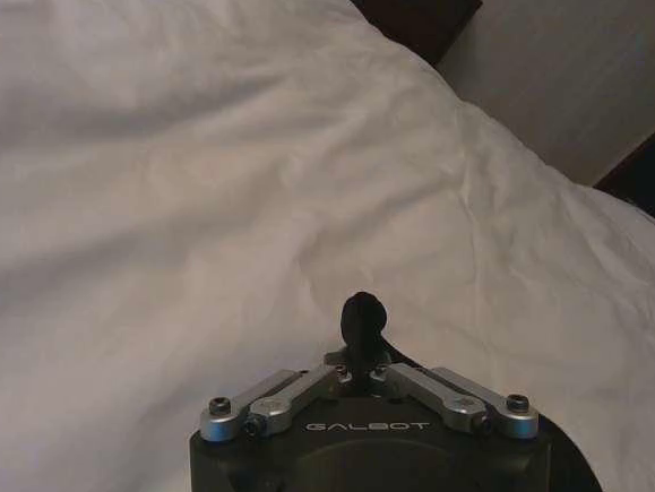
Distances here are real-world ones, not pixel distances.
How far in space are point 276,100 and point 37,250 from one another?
1.108 ft

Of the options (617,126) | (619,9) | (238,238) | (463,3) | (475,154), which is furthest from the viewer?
(617,126)

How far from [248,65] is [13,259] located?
0.366 metres

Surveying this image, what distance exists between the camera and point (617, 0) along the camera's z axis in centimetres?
273.8

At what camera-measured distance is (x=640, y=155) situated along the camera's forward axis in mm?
3041

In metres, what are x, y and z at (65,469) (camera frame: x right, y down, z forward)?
(-0.092, 0.079, 0.155)

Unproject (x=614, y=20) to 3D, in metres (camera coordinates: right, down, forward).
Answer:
(1.791, -1.404, 2.792)

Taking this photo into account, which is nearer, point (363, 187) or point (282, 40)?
point (363, 187)

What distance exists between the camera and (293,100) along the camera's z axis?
518 millimetres

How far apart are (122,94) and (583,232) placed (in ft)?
3.044

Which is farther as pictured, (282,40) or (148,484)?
(282,40)

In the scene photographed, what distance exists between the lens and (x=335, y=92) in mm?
634

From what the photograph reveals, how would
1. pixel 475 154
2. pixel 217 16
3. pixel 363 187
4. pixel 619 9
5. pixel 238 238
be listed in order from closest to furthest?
1. pixel 238 238
2. pixel 363 187
3. pixel 217 16
4. pixel 475 154
5. pixel 619 9

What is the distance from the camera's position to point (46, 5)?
0.330m

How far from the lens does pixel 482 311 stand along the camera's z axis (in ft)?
1.346

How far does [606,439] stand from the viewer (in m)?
0.380

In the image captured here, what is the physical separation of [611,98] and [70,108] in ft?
11.630

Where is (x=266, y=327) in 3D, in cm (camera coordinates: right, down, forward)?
(-3.3, 4.5, 24.6)

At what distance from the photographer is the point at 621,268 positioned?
0.837m

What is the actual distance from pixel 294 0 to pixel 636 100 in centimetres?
300.9

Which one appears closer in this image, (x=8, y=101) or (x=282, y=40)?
(x=8, y=101)

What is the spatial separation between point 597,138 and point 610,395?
3.281m

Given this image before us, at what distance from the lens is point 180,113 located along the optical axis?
1.199 ft
